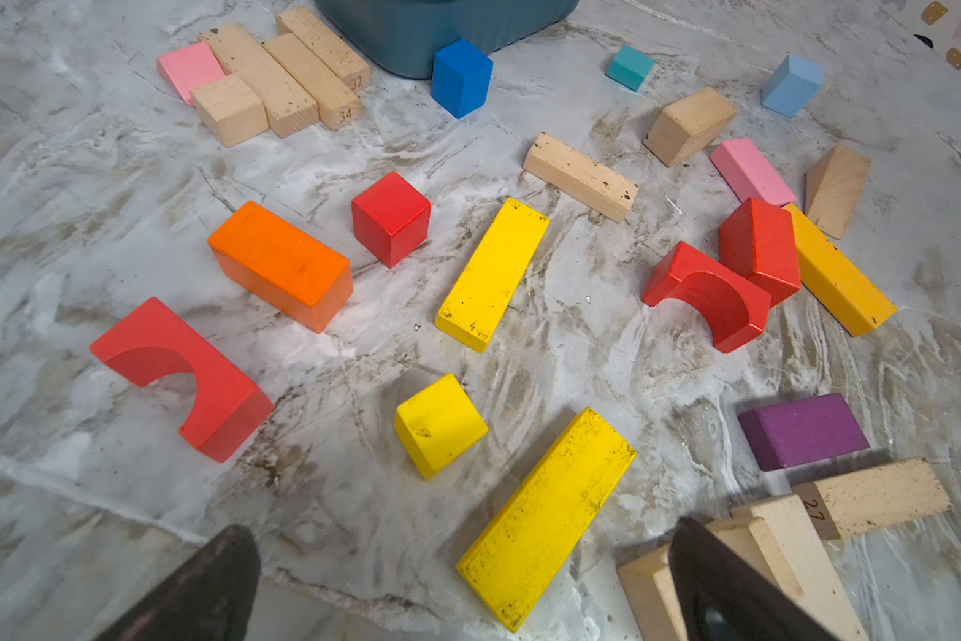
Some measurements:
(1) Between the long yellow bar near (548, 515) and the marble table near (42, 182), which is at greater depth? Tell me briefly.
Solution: That would be the marble table.
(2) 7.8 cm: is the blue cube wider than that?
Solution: no
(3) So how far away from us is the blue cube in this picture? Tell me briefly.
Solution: The camera is 26.2 cm from the blue cube.
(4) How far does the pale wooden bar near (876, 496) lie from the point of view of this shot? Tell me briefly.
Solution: 20.2 cm from the camera.
